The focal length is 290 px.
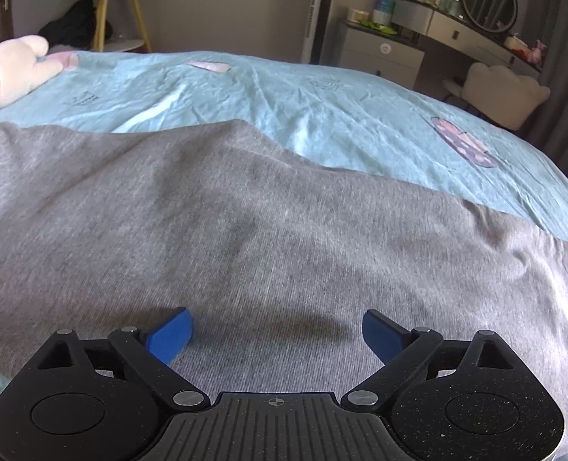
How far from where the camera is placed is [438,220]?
9.27 inches

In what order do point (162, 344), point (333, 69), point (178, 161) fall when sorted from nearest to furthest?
point (162, 344), point (178, 161), point (333, 69)

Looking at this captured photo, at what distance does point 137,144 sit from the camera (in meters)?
0.236

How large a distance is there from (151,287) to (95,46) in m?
1.818

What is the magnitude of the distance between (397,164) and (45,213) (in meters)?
0.335

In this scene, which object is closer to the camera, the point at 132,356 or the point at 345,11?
the point at 132,356

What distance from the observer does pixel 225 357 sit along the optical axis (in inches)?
5.51

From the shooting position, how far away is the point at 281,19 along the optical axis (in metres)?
1.400

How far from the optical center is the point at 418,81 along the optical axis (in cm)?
131.9

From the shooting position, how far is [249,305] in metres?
0.162

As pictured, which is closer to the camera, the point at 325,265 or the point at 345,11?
the point at 325,265

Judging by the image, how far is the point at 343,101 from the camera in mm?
393

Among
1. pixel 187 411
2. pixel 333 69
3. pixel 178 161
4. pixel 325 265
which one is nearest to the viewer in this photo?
pixel 187 411

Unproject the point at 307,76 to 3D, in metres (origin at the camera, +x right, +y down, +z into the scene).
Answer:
(0.041, -0.259, 0.449)

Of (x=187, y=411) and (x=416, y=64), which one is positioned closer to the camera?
(x=187, y=411)

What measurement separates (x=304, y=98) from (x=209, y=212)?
24.1 centimetres

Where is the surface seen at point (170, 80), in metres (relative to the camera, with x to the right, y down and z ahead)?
(-0.168, -0.227, 0.380)

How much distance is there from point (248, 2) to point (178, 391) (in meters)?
1.877

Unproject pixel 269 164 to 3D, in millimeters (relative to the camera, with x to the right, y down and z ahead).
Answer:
(-12, -54, 236)

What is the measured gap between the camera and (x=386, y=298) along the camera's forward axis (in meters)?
0.179

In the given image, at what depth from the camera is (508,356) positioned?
6.7 cm

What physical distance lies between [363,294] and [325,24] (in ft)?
4.946

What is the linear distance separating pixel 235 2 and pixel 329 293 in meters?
1.823
